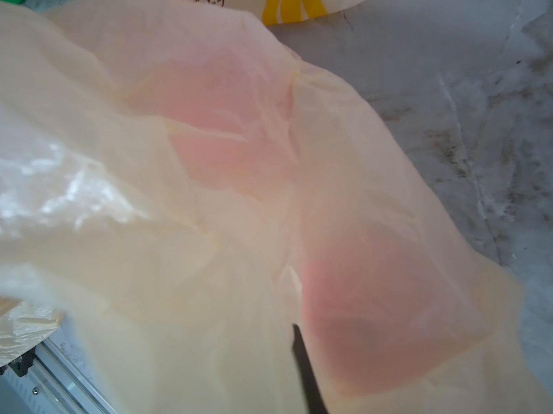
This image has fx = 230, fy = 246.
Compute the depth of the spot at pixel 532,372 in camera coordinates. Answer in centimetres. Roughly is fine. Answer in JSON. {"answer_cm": 13}
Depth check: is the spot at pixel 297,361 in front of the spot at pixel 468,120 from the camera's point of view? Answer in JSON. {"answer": true}
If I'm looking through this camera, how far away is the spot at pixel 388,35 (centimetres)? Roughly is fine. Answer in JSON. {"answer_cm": 15}
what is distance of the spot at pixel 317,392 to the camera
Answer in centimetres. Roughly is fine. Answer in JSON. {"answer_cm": 6}
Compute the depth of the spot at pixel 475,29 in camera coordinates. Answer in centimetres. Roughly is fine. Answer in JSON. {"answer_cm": 13}
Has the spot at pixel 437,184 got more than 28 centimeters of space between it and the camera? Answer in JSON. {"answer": false}
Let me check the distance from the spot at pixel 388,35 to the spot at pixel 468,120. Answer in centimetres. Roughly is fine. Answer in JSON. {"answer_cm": 7}
